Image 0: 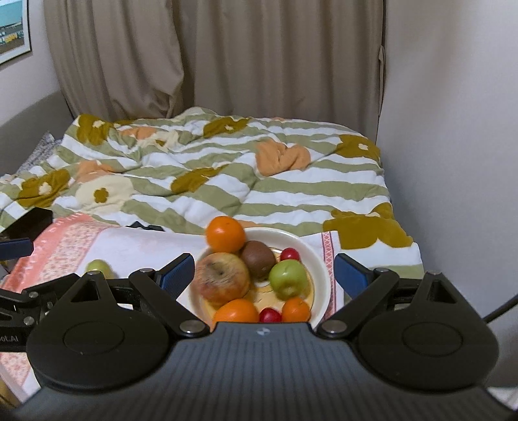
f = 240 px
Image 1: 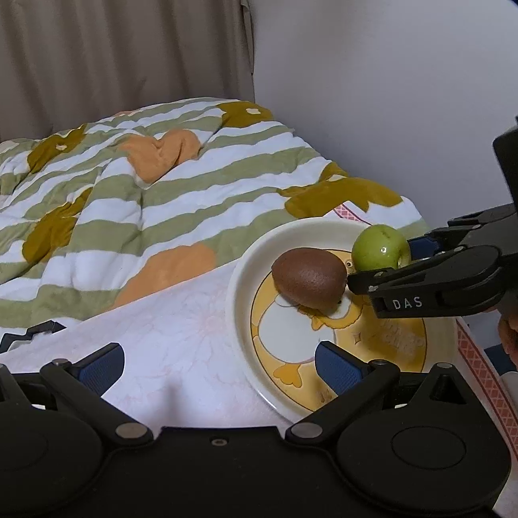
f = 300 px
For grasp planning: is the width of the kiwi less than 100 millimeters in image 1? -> Yes.
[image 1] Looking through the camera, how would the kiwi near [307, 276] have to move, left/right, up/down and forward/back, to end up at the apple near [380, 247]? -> Right: 56 millimeters; up: 22 millimeters; back: 18 millimeters.
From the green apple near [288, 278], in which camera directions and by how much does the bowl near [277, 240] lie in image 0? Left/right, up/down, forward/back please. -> Left: 9 millimeters; up: 37 millimeters; forward: 84 millimeters.
